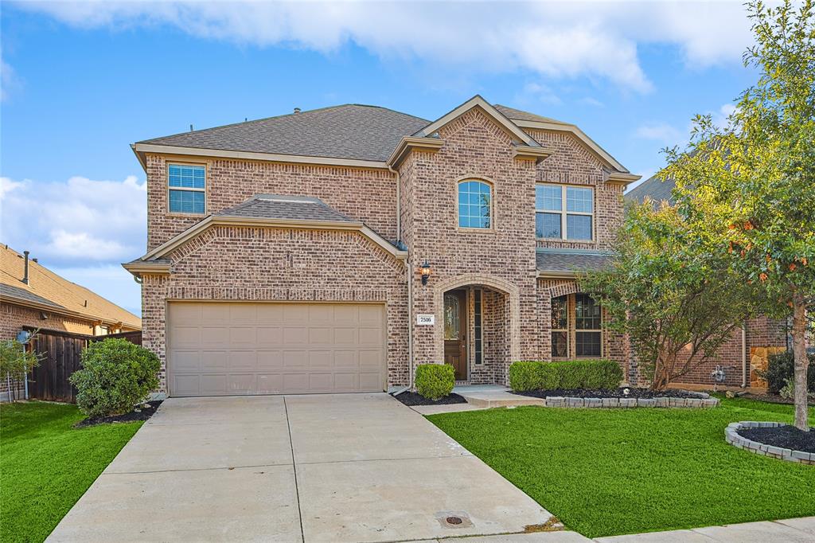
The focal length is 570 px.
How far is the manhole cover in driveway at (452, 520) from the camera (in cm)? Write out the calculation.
Endpoints: (437, 520), (471, 520)
Real size ≈ 32.1 cm
Size in the image = 471 − 437 = 34 px
Depth = focal length × real size / size in the image = 570 × 32.1 / 34 = 538.1 cm
